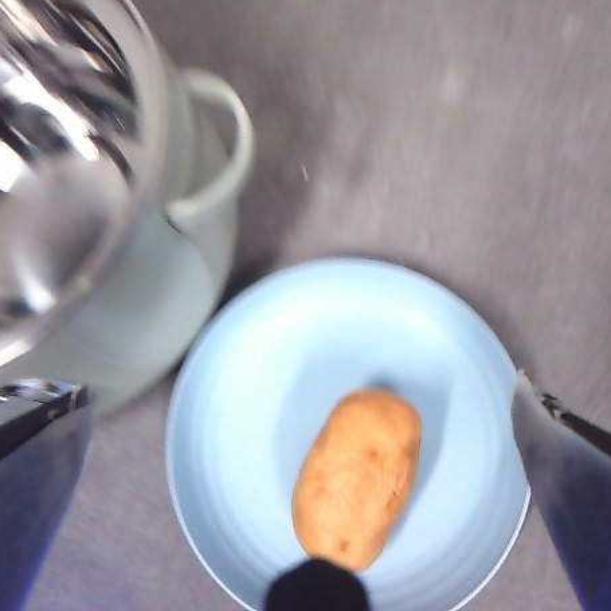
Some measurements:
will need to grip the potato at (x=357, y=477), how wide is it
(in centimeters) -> 5.4 cm
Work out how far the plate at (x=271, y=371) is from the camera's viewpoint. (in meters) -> 0.370 m
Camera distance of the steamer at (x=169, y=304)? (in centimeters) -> 31.6 cm
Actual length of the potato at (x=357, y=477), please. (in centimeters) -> 8.8 cm
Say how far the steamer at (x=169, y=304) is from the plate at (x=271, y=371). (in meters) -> 0.085 m
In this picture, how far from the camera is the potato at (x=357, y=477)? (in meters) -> 0.295 m
